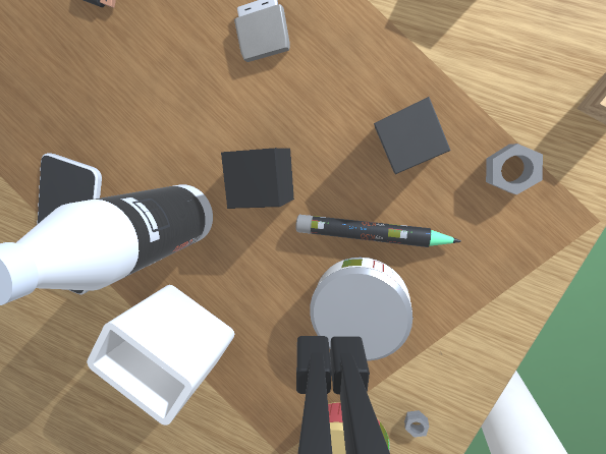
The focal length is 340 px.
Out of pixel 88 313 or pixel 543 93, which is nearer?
pixel 543 93

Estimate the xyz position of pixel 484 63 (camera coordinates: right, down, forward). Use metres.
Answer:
(0.135, -0.122, 0.250)

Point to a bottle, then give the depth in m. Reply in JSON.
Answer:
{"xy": [93, 243], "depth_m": 0.198}

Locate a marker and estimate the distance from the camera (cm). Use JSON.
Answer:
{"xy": [372, 231], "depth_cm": 28.0}

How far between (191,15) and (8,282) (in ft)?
0.824

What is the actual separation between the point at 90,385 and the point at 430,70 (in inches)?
19.96

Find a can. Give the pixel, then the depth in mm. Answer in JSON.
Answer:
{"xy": [363, 305], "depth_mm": 275}

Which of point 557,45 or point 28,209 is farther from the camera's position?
point 28,209

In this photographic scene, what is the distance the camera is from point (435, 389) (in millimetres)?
315

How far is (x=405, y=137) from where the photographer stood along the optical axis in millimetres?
236

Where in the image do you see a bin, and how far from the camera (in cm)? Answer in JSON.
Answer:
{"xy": [167, 343], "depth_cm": 28.9}

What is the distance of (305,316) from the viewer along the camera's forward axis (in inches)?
12.92

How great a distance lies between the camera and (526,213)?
26.6cm

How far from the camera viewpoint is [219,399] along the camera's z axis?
374 millimetres

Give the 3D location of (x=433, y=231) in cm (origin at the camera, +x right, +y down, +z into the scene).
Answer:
(10.6, 0.4, 27.4)

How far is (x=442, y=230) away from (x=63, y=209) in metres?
0.276

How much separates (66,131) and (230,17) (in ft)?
0.684

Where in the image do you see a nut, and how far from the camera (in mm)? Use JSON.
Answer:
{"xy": [527, 175], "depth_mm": 251}

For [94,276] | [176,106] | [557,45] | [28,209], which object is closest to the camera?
[94,276]

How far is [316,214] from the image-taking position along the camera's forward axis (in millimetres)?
304

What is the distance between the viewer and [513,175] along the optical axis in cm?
26.2

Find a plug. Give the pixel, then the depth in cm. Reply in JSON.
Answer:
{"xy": [262, 29], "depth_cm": 27.0}

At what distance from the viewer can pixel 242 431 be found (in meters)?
0.377
